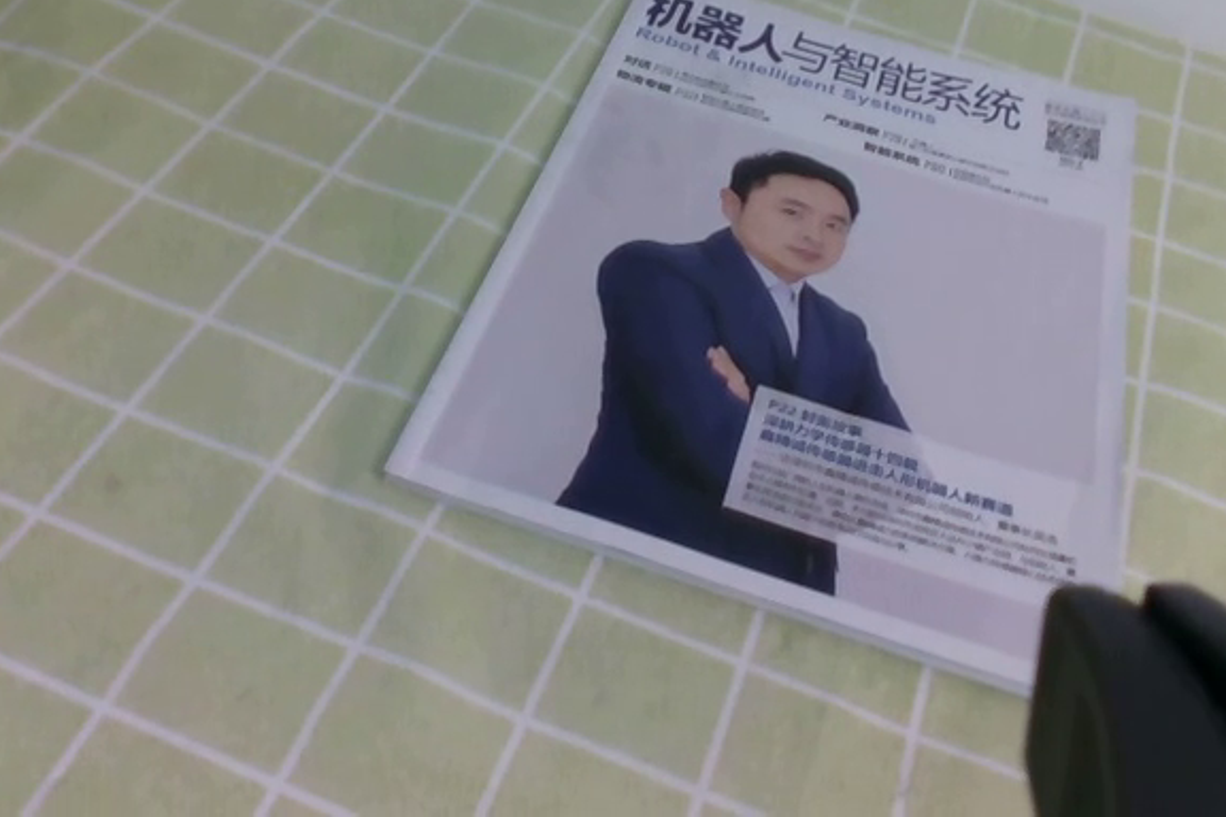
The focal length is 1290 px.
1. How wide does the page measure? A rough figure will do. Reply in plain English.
The span of the page from edge to edge is 21 centimeters.
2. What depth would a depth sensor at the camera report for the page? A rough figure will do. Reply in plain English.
The scene depth at the page is 42 centimeters.
